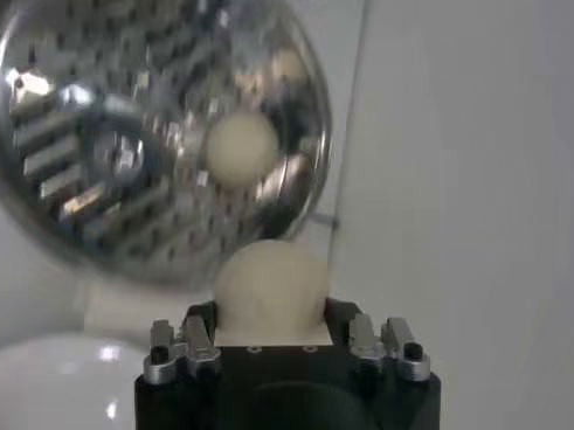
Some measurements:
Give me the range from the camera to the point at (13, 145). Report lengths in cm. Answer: around 28.8 cm
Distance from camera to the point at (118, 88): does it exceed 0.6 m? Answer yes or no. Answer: no
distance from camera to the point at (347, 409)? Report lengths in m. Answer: around 0.131 m
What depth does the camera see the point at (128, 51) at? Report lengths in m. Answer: around 0.352 m
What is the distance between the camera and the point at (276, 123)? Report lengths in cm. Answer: around 40.1 cm
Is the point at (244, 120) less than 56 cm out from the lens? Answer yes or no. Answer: yes
